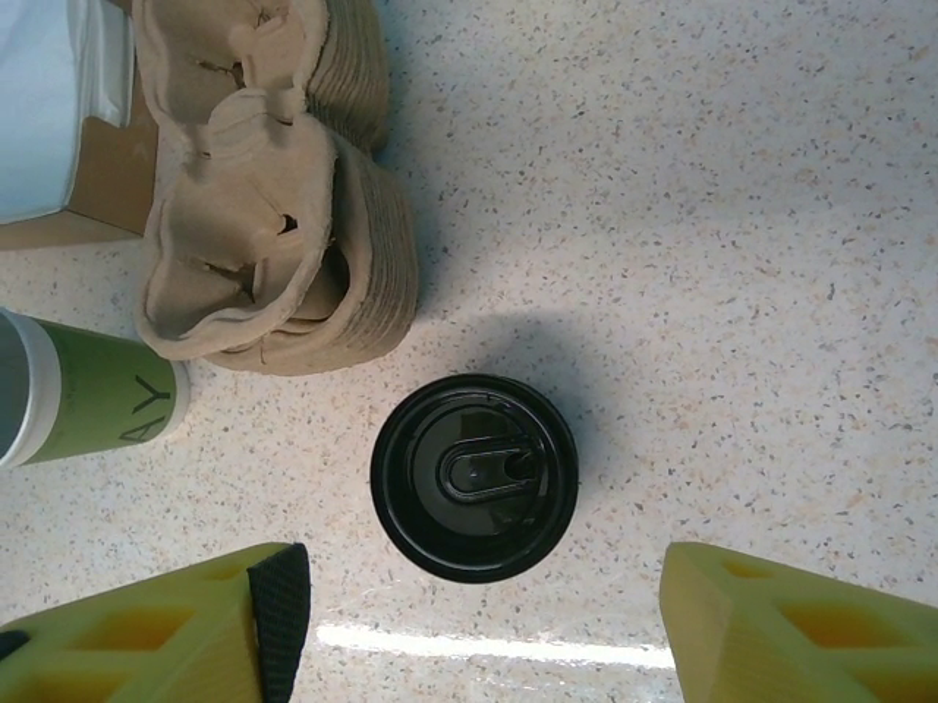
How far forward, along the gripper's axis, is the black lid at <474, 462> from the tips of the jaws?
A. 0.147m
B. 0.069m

A

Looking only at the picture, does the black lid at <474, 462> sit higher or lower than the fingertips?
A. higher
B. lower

A

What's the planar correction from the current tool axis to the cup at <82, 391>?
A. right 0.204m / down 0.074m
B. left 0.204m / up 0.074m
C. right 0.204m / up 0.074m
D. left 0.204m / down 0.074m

D

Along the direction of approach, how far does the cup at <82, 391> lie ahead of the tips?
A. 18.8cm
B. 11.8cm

A

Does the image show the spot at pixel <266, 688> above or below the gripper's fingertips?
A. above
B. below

B

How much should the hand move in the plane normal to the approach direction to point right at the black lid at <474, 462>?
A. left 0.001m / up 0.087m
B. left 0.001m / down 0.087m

B

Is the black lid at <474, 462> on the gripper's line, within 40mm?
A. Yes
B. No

B

